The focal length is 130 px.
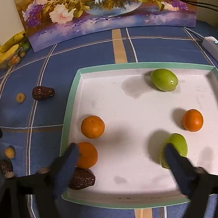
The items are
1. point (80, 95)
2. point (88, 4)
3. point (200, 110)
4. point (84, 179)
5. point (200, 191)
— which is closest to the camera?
point (200, 191)

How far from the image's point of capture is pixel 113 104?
221 mm

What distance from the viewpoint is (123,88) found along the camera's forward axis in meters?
0.231

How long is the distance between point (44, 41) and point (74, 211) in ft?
1.568

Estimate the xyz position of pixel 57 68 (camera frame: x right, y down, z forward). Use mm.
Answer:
(-134, -102, 296)

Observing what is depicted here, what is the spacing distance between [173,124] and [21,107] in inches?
13.39

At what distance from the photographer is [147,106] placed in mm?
208

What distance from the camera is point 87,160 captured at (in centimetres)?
16.0

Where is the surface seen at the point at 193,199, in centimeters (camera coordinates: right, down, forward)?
(4.2, 4.6, 4.1)

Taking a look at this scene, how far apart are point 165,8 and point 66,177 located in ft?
1.494

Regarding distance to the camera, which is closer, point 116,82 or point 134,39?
point 116,82

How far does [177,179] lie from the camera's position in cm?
6.9

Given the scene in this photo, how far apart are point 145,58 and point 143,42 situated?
0.068 meters

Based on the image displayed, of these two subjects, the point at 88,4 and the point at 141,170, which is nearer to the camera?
the point at 141,170

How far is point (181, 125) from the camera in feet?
0.595

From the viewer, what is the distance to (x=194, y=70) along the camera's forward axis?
8.16 inches

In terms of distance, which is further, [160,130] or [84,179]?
[160,130]

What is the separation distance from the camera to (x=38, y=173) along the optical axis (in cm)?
7.0

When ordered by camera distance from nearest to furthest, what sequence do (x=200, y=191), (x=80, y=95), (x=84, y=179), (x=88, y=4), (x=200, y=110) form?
(x=200, y=191) < (x=84, y=179) < (x=200, y=110) < (x=80, y=95) < (x=88, y=4)

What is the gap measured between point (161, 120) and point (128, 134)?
0.059 metres

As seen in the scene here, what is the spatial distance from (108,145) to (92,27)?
0.347 meters

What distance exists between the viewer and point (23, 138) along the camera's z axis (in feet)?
0.748

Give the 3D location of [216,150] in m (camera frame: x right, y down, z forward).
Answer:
(0.178, 0.071, 0.147)
